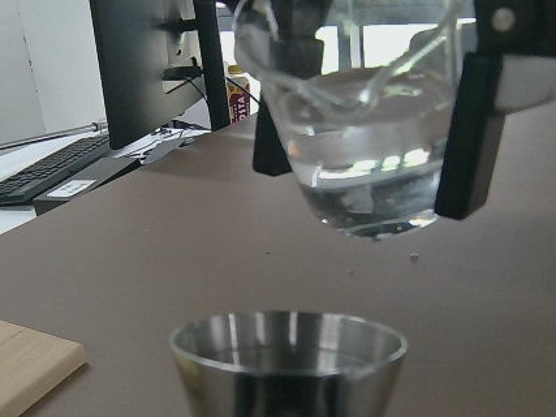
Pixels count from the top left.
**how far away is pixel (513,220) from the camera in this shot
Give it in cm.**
66.0 centimeters

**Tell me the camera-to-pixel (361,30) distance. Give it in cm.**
13.4 centimeters

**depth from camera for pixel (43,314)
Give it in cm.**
53.6 centimeters

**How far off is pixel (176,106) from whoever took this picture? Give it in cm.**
115.3 centimeters

